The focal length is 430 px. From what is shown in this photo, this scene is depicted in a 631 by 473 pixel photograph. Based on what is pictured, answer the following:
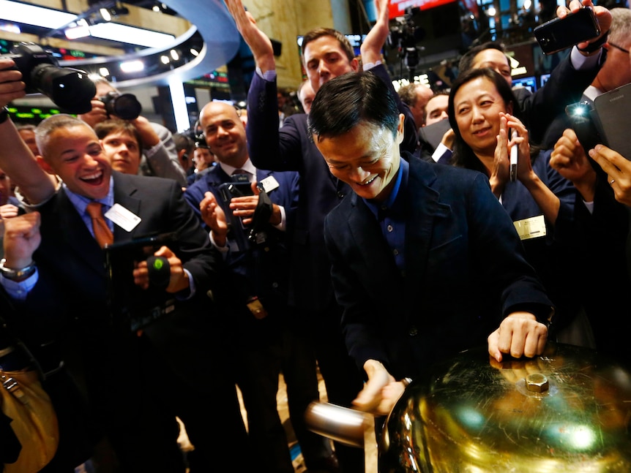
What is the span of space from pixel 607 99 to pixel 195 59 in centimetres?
579

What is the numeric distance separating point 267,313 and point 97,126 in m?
1.46

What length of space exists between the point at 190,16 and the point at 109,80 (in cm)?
196

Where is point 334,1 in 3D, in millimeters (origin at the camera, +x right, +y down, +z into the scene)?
(120, -1516, 2773)

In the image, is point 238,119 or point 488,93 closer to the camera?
point 488,93

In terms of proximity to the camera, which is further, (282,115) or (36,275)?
(282,115)

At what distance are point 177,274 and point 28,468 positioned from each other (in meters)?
0.79

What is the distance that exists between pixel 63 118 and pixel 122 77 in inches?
190

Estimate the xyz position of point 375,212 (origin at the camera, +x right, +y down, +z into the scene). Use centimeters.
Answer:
(17, -7, 118)

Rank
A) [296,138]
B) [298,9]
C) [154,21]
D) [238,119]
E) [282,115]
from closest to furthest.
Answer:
1. [296,138]
2. [238,119]
3. [298,9]
4. [282,115]
5. [154,21]

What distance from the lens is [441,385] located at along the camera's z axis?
69 cm

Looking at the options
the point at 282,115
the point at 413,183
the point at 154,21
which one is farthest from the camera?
the point at 154,21

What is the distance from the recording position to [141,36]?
22.2 ft

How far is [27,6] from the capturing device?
4.80 m

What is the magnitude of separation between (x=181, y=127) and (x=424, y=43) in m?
4.84

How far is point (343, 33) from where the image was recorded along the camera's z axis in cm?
221

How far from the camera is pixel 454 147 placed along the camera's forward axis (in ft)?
5.84

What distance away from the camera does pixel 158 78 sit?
6305mm

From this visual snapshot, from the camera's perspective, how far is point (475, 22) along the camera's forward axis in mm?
7898

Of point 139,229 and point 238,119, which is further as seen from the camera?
point 238,119

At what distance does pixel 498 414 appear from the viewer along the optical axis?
1.97 feet

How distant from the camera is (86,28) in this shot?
5234 mm

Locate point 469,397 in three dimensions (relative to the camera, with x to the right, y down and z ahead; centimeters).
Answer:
(23, 24, 65)
